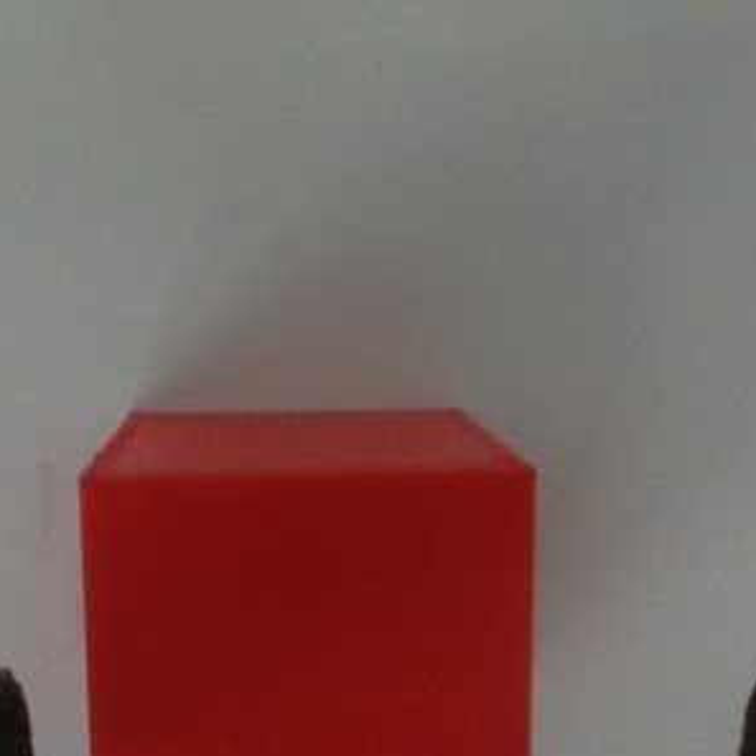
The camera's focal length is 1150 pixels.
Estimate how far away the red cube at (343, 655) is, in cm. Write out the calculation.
True size: about 4.8 cm
Edge pixels: (88, 665), (533, 649)
Size in pixels = sqrt((533 - 88)^2 + (665 - 649)^2) = 445 px
Distance = focal length * true size / size in pixels = 1150 * 4.8 / 445 = 12.4 cm
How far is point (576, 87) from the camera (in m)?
0.160
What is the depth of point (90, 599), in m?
0.120
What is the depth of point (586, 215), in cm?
16.3
